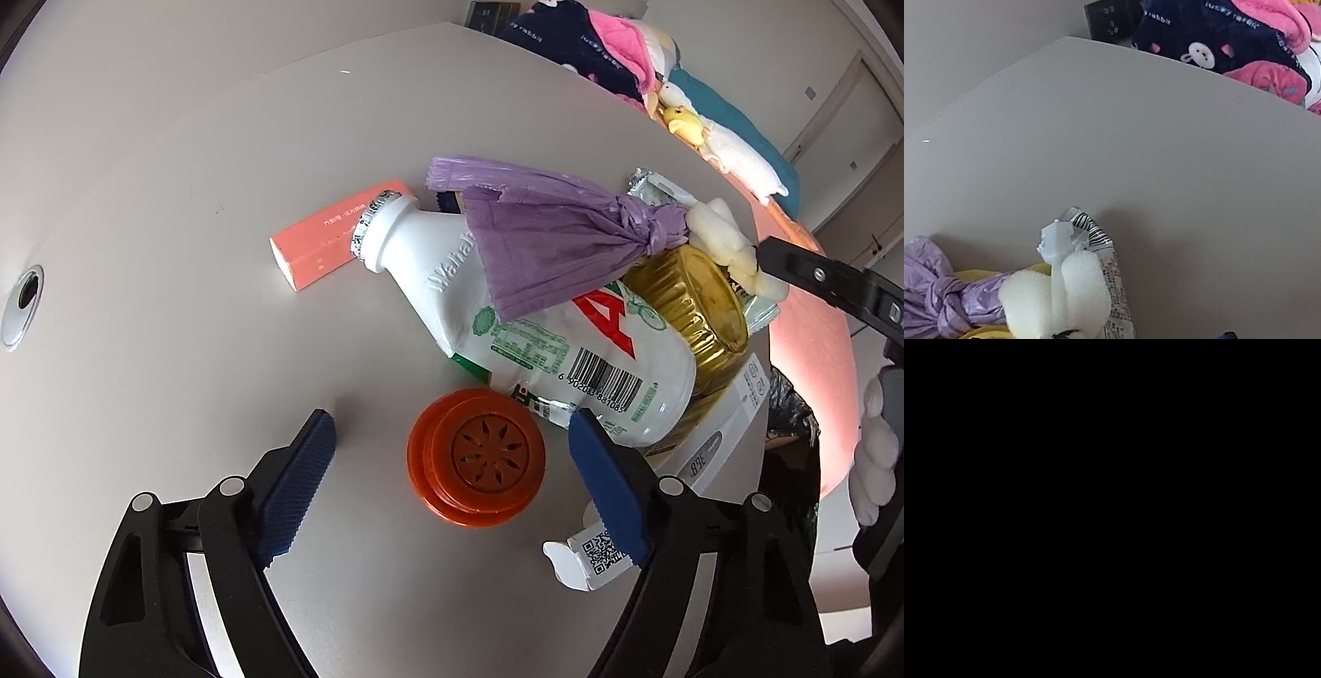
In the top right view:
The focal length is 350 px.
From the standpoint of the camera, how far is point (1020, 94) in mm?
399

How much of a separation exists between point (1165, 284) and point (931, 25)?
1.340 feet

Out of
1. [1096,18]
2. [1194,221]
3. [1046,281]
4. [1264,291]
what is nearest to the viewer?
[1046,281]

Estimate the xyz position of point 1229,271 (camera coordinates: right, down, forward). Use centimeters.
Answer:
(7.1, 5.8, 19.3)

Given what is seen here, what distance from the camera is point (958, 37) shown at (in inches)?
16.04

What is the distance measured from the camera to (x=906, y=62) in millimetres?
372

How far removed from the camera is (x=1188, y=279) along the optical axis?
0.634 feet

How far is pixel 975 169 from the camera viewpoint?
12.03 inches

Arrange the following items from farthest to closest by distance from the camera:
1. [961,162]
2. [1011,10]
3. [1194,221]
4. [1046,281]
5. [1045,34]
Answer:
[1045,34] → [1011,10] → [961,162] → [1194,221] → [1046,281]

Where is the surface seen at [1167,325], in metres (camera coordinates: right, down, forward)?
(0.031, 0.084, 0.174)

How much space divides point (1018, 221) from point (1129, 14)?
0.47 meters

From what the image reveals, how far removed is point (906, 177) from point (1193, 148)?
0.29 meters

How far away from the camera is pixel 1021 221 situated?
0.25 m

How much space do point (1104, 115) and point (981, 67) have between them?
0.23m

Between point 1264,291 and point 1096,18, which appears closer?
point 1264,291

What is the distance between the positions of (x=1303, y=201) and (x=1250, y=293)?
8.8 centimetres

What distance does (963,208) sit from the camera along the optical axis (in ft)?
0.88

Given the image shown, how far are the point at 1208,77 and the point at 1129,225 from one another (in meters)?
0.22

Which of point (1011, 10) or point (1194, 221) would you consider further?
point (1011, 10)

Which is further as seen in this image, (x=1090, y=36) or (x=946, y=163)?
(x=1090, y=36)

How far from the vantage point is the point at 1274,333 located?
0.16 m

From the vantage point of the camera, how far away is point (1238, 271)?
0.19 metres

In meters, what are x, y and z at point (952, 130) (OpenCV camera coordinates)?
(-0.182, -0.053, 0.372)
